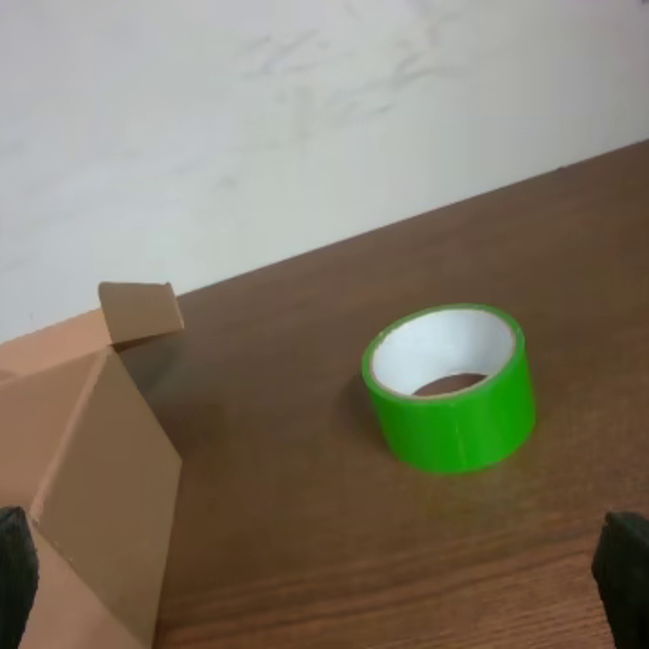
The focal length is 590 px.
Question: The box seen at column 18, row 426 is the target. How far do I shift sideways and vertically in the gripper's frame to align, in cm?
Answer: left 18.8, down 13.8

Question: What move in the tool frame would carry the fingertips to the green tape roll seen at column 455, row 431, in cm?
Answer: right 6.7, down 10.2, forward 17.5

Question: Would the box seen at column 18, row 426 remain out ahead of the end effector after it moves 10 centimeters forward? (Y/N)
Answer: Y

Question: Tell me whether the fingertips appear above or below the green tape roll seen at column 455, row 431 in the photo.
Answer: below

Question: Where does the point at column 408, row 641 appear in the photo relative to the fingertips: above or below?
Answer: below

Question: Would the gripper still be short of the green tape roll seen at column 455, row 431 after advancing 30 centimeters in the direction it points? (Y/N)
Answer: N

